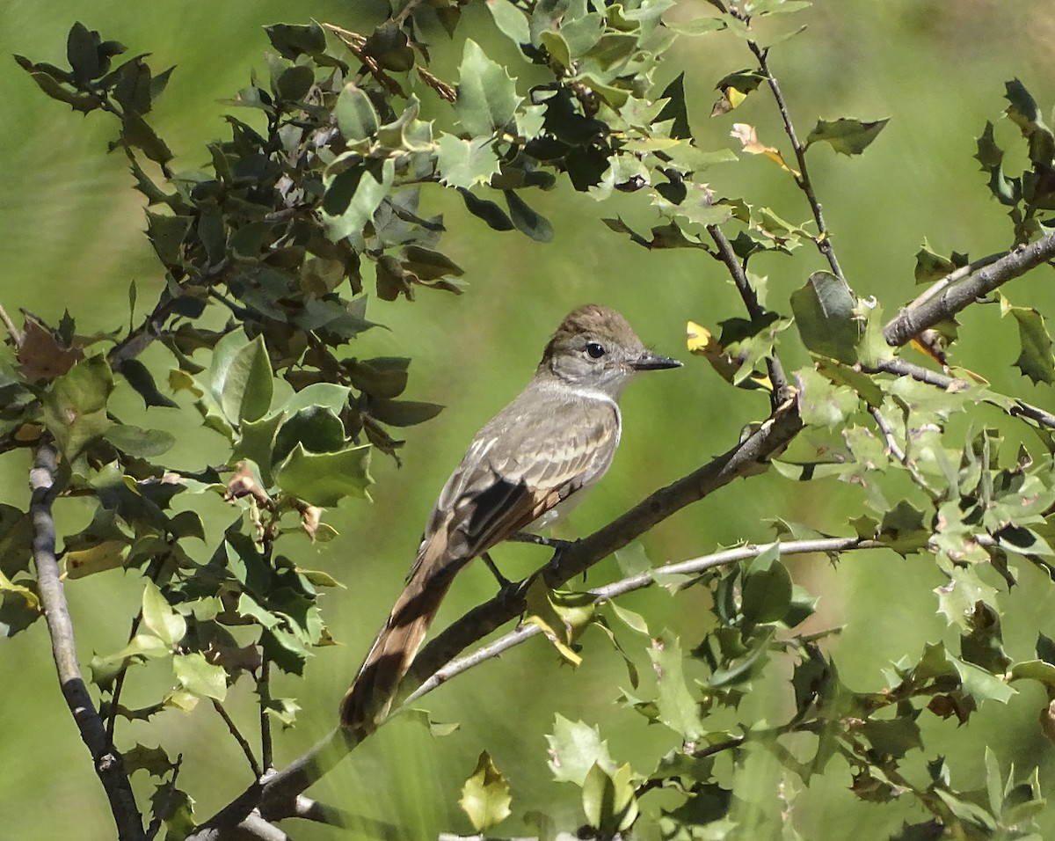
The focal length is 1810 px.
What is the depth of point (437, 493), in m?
0.589
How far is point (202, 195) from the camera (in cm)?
50.1
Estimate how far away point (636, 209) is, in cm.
61.8
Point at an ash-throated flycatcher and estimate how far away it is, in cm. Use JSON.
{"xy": [508, 485], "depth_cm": 68.3}
